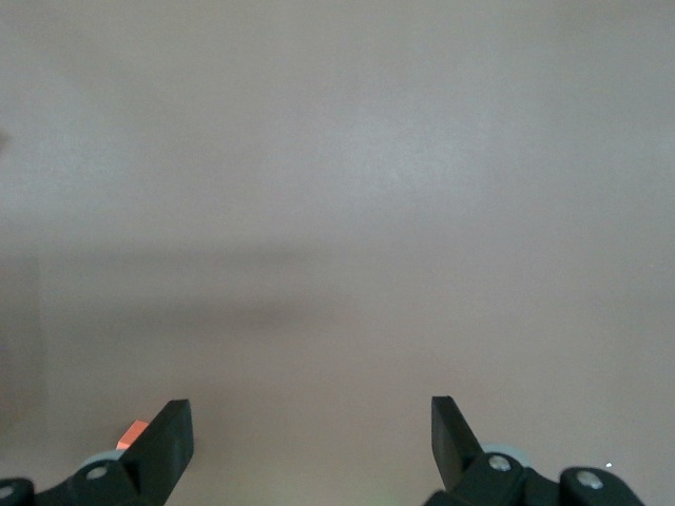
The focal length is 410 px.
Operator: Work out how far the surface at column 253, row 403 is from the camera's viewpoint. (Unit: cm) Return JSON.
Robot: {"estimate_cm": 66.6}
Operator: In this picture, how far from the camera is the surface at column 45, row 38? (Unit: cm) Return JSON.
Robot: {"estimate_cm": 57.8}
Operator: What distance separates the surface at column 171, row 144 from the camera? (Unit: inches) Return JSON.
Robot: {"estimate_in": 23.7}
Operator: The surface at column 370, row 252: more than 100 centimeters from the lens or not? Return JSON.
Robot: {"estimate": false}
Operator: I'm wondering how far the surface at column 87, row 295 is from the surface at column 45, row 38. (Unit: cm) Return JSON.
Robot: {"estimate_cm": 37.8}
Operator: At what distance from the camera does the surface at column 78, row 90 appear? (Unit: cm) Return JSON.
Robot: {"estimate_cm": 58.9}
